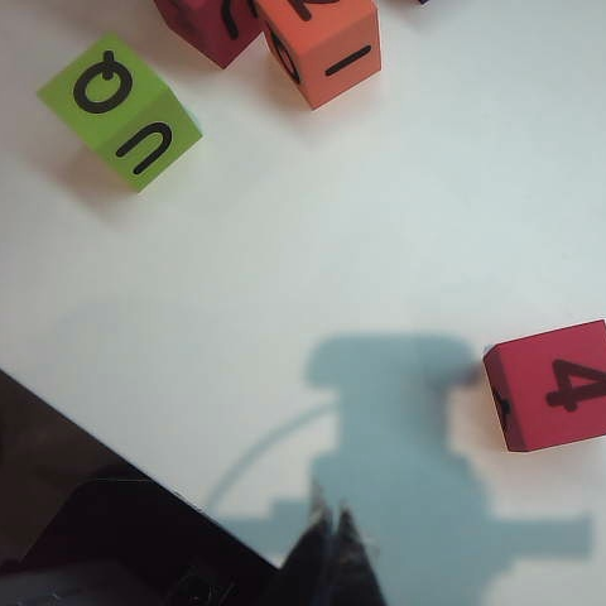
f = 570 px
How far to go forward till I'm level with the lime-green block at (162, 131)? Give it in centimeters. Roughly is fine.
I'd say 26 cm.
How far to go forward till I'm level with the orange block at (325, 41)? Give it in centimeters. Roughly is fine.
I'd say 27 cm.
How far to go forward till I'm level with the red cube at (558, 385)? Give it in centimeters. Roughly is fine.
I'd say 14 cm.
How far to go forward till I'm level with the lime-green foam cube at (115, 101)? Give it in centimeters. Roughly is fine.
I'd say 24 cm.
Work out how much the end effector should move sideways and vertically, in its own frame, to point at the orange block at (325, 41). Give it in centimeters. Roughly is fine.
Go 3 cm left and 4 cm up.
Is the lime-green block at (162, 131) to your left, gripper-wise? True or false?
True.
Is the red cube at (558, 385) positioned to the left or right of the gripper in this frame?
Right!
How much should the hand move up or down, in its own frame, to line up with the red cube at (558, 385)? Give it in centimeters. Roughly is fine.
Shift 8 cm down.
